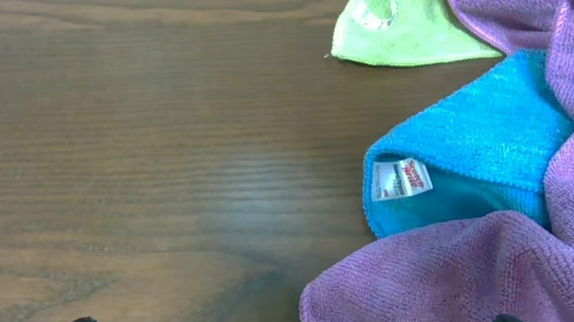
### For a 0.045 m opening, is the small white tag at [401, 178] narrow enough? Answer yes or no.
yes

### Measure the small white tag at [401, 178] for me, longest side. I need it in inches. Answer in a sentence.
Physically, the small white tag at [401, 178] is about 1.1 in in length.

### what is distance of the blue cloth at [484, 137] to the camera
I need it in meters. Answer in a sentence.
In this image, the depth of the blue cloth at [484, 137] is roughly 0.199 m.

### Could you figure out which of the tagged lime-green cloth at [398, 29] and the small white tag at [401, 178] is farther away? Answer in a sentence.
Ranking the tagged lime-green cloth at [398, 29] and the small white tag at [401, 178] by depth, the farther comes out as the tagged lime-green cloth.

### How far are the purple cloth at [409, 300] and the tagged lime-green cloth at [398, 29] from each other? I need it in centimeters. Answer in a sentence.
Between the purple cloth at [409, 300] and the tagged lime-green cloth at [398, 29], the distance is 17.5 cm.

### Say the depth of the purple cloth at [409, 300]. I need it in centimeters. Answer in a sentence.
Seen from the camera, the purple cloth at [409, 300] lies at a depth of 16.2 cm.

